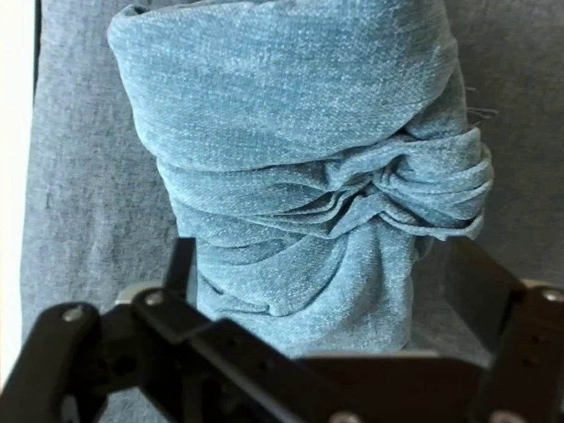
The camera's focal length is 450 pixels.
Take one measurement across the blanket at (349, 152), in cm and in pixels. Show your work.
Physical span ≈ 25.3 cm
Opposite edges: (171, 206), (467, 117)
Apparent span = √((467 − 171)² + (206 − 117)²) = 309 px
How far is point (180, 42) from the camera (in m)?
0.324
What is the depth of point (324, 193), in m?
0.401
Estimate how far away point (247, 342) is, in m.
0.091
